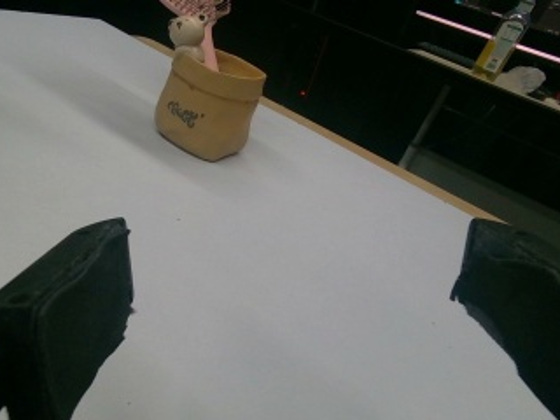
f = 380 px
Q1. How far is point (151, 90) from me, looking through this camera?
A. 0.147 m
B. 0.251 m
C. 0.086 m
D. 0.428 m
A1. D

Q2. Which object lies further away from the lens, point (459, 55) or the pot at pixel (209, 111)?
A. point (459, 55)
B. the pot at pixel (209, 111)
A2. A

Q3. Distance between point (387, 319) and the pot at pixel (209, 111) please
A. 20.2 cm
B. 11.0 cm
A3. A

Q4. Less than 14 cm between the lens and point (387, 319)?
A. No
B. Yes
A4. A

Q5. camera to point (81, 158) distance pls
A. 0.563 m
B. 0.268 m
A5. B

